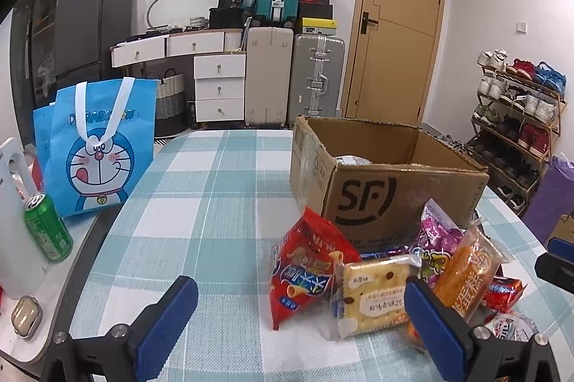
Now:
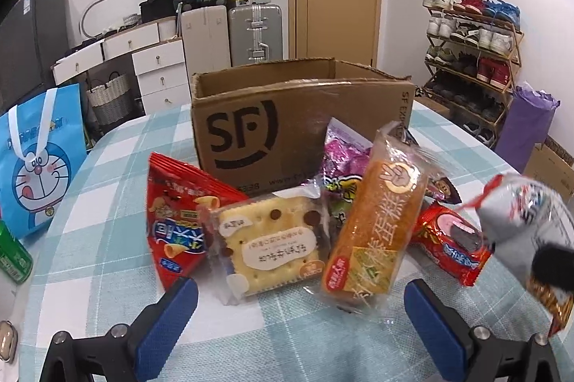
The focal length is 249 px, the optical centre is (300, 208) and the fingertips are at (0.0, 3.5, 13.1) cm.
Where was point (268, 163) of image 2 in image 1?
[374, 226]
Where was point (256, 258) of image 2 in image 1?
[368, 307]
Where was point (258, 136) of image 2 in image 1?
[376, 204]
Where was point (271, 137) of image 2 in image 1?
[385, 206]
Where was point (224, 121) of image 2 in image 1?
[356, 187]
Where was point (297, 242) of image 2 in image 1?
[398, 297]
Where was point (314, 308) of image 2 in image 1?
[396, 348]
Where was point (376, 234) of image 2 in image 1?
[459, 301]
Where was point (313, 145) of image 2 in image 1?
[410, 218]
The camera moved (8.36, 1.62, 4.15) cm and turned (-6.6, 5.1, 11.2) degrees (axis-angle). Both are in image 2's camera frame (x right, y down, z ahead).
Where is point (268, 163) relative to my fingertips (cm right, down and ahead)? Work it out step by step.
Match in image 1: (374, 226)
Lens distortion: small
Corrected for the turn = (374, 226) rotated by (6.6, -5.1, -11.2) degrees = (350, 185)
Disparity in x = 350 - 268 = 82 px
Pixels from centre = 350 - 300 = 50 px
Depth = (focal length × move right - pixels from centre × move ahead) / disparity = (249 × 8.36 - 50 × 4.15) / 82 = (2081.64 - 207.5) / 82 = 1874.14 / 82 = 22.9 cm
Right of the camera = (x - centre x) × depth / focal length = (268 - 300) × 22.9 / 249 = -2.9 cm
Down from the camera = (y - centre y) × depth / focal length = (163 - 208) × 22.9 / 249 = -4.1 cm
Offset = (right, down, depth) - fingertips = (-2.9, -4.1, 22.9) - (0.0, 3.5, 13.1) = (-2.9, -7.6, 9.8) cm
Between the fingers? no
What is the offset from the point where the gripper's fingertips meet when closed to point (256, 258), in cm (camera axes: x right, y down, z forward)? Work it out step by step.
Match in image 1: (368, 307)
Lens distortion: too large to triangulate
Depth ≈ 15.4 cm
Right of the camera = (x - centre x) × depth / focal length = (256 - 300) × 15.4 / 249 = -2.7 cm
Down from the camera = (y - centre y) × depth / focal length = (258 - 208) × 15.4 / 249 = 3.1 cm
Offset = (right, down, depth) - fingertips = (-2.7, 3.1, 15.4) - (0.0, 3.5, 13.1) = (-2.7, -0.4, 2.3) cm
Between the fingers? no
